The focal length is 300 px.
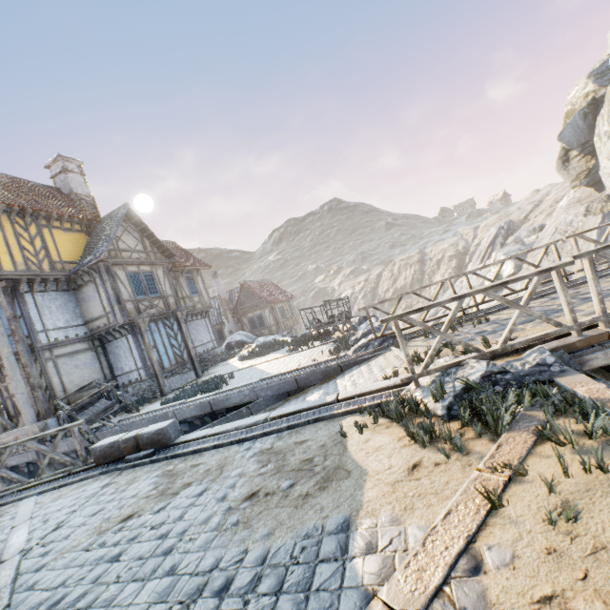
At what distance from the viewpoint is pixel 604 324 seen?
15.0 ft

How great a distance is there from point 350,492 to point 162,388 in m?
13.9

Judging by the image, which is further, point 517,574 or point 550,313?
point 550,313

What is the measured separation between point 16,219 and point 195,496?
15398 millimetres

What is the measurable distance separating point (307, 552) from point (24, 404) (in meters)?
14.5

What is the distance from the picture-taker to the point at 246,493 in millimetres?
3861

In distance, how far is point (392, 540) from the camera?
244 centimetres

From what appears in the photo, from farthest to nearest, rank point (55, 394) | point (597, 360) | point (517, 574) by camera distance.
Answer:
point (55, 394) → point (597, 360) → point (517, 574)

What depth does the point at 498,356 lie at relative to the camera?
5039 millimetres

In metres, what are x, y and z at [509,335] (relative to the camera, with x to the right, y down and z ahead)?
(3.15, 0.48, 4.70)

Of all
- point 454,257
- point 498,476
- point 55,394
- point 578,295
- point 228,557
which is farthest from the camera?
point 454,257

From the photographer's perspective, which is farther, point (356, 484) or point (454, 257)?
point (454, 257)

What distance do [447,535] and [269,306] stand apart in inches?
1099

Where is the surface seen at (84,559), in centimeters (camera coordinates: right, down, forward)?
(-264, 305, 364)

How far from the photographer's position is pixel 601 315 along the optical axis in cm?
456

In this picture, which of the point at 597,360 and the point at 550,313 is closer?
the point at 597,360

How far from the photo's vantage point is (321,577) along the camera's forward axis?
234 centimetres

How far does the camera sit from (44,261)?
13.6 m

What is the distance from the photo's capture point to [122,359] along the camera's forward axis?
50.6 feet

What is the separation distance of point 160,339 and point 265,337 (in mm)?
10397

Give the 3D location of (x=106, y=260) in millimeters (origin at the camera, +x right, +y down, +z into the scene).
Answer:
(-9478, -2114, 14547)

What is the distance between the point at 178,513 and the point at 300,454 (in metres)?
1.72

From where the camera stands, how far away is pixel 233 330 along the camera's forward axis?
30.1 m
